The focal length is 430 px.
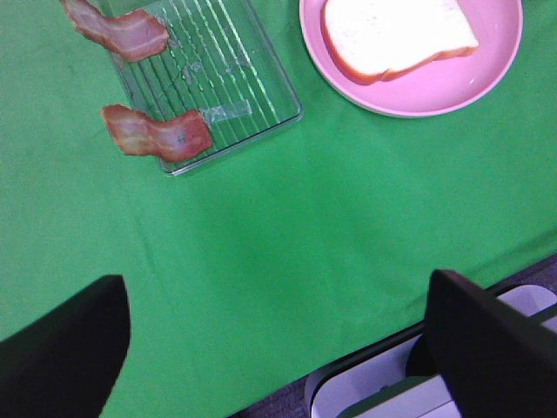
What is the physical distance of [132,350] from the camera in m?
0.385

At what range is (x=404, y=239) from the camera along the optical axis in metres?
0.407

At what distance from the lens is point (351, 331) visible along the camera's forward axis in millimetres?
393

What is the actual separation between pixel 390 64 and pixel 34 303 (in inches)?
15.37

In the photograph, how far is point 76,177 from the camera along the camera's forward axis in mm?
406

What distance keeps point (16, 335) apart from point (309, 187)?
337mm

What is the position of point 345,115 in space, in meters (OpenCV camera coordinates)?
(0.067, -0.073, 0.422)

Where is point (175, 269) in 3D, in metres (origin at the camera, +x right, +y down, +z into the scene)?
(-0.093, 0.073, 0.396)

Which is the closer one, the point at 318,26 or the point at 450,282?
the point at 450,282

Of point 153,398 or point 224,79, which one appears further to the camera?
point 224,79

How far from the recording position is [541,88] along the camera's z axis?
0.432m

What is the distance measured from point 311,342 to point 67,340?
33.0 centimetres

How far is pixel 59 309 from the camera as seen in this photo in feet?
0.315

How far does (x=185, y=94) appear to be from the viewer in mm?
419

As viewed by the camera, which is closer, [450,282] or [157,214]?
[450,282]

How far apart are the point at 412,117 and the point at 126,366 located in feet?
1.121

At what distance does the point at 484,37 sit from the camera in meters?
0.427

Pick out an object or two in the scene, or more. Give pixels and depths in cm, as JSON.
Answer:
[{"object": "bacon", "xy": [157, 136], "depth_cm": 38.7}]
